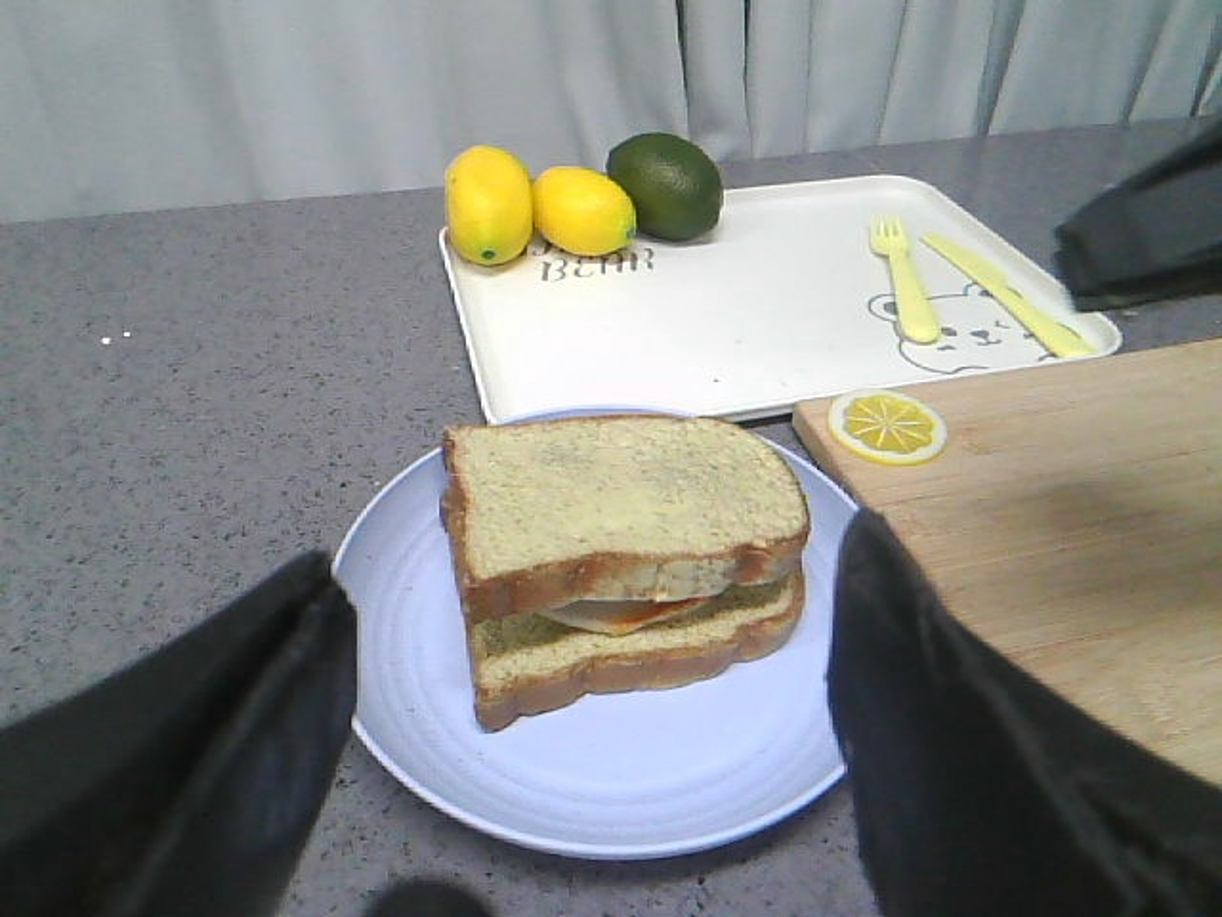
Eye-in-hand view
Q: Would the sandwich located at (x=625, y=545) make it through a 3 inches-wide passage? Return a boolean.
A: false
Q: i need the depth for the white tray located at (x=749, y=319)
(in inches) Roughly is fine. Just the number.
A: 23
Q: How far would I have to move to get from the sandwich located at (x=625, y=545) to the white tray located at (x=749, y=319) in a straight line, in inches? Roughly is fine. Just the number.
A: 11
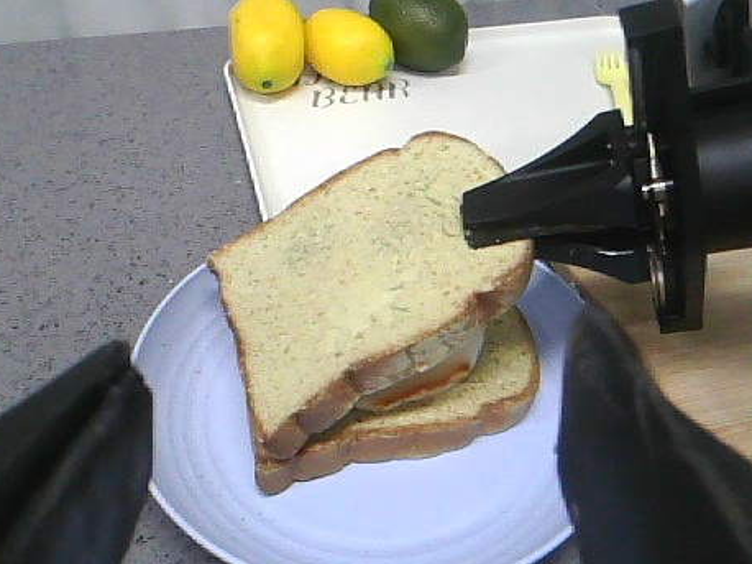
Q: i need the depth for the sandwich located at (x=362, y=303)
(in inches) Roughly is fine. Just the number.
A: 14
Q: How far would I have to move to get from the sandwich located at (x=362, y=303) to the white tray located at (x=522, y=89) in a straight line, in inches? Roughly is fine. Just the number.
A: 14
